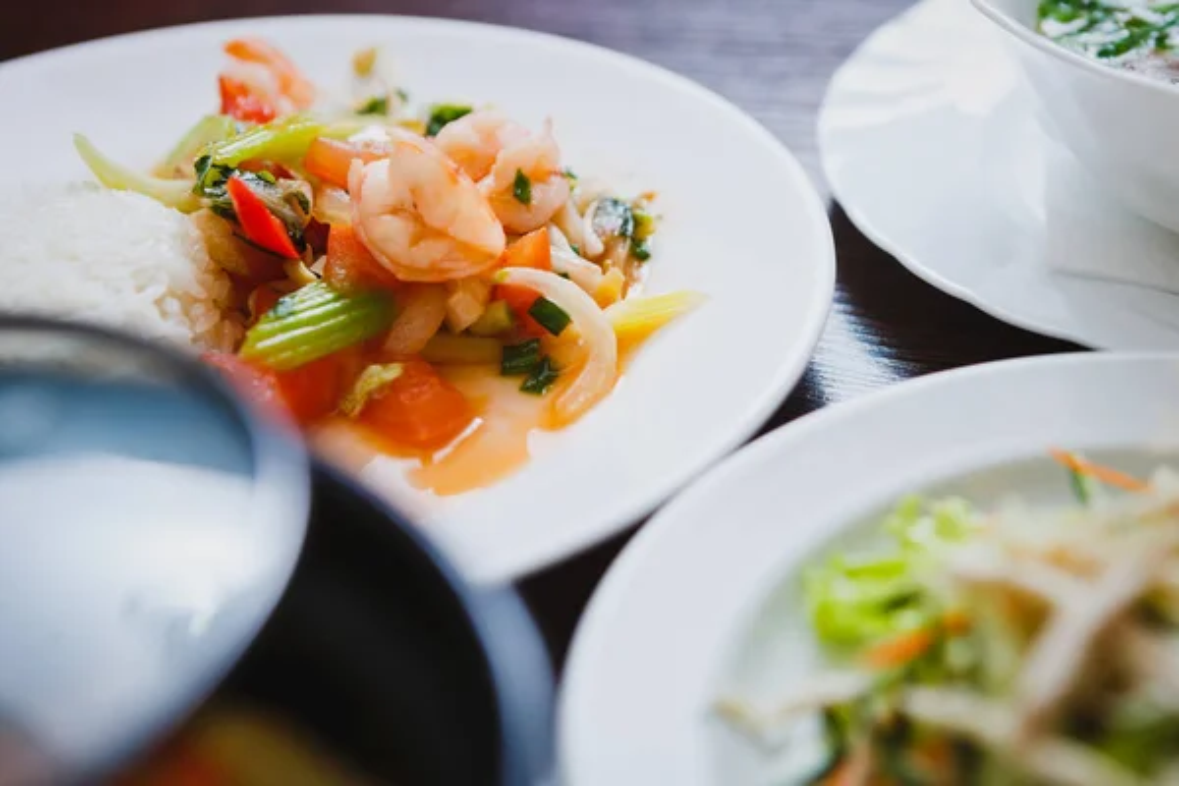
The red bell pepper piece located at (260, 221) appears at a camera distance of 543 mm.
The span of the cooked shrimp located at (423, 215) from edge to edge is 34 mm.
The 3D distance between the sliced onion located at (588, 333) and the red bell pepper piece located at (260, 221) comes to 103 mm.
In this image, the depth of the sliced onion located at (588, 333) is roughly 521 mm.
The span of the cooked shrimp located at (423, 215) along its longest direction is 48 mm.
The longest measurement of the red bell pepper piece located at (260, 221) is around 29 mm.
